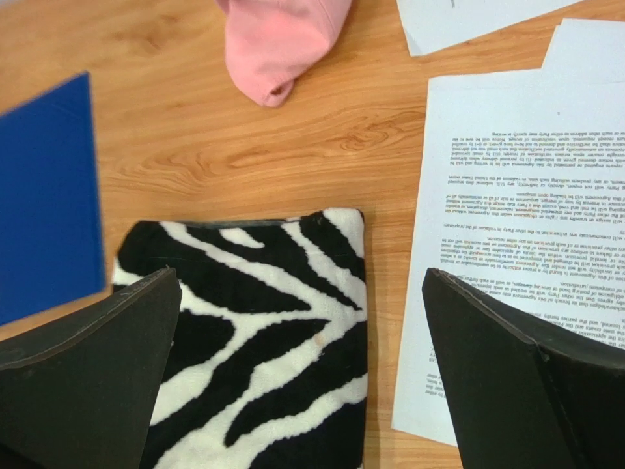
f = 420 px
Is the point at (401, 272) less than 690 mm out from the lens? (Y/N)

Y

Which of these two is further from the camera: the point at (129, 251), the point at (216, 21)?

The point at (216, 21)

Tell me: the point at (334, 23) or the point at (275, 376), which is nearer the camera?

The point at (275, 376)

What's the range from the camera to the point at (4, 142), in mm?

Around 609 mm

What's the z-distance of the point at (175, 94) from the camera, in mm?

Around 500 mm

